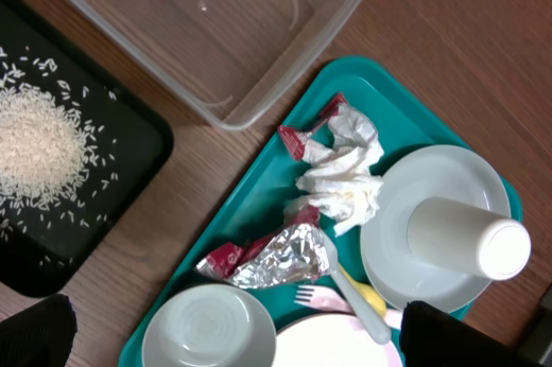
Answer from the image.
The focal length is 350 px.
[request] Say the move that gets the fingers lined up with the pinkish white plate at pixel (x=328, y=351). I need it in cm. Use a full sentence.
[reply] To point right at the pinkish white plate, I need to shift 9.7 cm right and 24.5 cm down.
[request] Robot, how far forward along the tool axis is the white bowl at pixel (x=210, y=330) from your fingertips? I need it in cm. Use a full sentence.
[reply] Only counting the approach direction, the white bowl at pixel (x=210, y=330) is forward of the fingertip plane by 18.1 cm.
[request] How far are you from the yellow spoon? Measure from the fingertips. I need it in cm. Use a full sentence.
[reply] The yellow spoon is located 30.6 cm from the end effector's fingertips.
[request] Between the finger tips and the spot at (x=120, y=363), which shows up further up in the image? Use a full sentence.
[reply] The finger tips are further up in the image.
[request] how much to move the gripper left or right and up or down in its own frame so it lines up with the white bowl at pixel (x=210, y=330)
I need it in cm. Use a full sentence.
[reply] In the end effector's frame, pointing the fingers straight at the white bowl at pixel (x=210, y=330) calls for a shift of 2.8 cm left and 20.7 cm down.
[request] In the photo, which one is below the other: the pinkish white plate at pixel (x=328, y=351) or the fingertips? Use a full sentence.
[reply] In the photo, the pinkish white plate at pixel (x=328, y=351) is below the fingertips.
